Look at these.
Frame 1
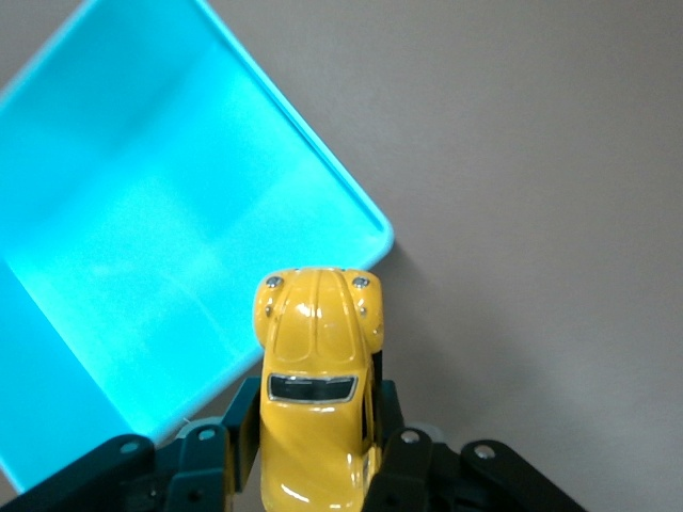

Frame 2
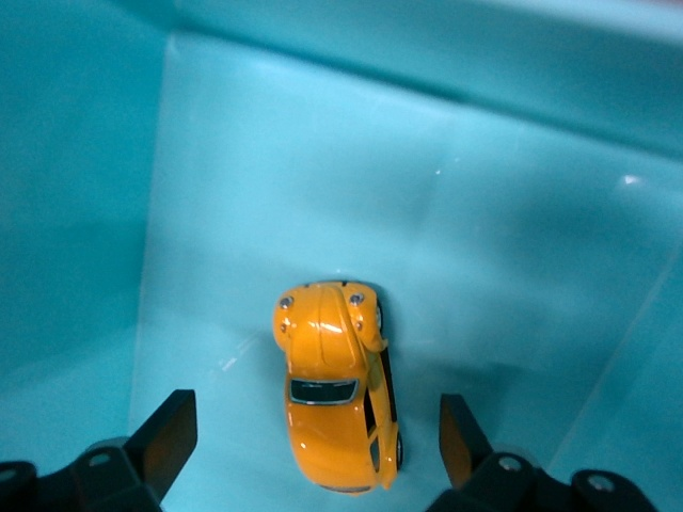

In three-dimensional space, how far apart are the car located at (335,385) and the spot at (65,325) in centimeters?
11.6 centimeters
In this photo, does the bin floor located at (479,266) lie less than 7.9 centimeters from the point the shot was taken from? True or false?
False
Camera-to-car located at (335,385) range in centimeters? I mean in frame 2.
16.7 centimeters
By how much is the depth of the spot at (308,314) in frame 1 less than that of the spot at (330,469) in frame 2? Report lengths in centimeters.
2.5 centimeters
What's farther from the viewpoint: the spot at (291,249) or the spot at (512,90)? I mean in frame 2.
The spot at (291,249)
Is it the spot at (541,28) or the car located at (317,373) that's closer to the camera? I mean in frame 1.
The car located at (317,373)
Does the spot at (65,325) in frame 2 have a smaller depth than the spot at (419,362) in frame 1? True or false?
True
